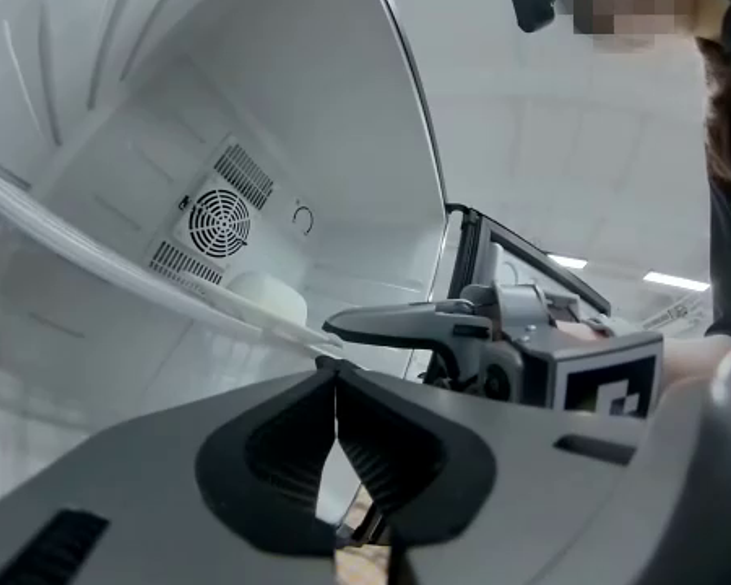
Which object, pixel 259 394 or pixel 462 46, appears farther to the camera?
pixel 462 46

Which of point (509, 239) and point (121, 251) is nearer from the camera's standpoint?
point (121, 251)

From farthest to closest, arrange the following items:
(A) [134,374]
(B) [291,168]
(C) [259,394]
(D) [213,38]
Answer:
(B) [291,168] > (A) [134,374] > (D) [213,38] > (C) [259,394]

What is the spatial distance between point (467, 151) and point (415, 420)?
3390 mm

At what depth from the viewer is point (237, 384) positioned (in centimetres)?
32.5

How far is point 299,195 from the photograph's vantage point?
0.34 metres

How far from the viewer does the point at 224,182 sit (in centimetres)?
23.6

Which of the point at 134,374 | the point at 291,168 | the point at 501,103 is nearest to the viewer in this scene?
the point at 134,374

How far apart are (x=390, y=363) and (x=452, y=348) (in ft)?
0.50

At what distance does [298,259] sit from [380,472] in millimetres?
332

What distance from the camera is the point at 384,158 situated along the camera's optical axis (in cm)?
25.7

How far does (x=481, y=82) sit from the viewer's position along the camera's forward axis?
1.83m

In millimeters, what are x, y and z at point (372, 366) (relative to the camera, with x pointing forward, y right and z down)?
(302, 10, 91)

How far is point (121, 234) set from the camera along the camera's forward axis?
154 millimetres

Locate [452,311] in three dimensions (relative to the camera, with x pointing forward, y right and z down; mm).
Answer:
(170, 60, 14)

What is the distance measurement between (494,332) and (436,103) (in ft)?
9.80

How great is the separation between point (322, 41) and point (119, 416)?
0.41m

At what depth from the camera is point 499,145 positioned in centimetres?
246.2

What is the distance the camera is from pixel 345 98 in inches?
7.48

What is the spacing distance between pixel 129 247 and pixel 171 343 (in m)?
0.12

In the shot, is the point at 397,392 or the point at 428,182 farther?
the point at 428,182

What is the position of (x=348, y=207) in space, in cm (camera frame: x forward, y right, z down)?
(36.4, -2.5, -13.2)

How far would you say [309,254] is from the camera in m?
0.39
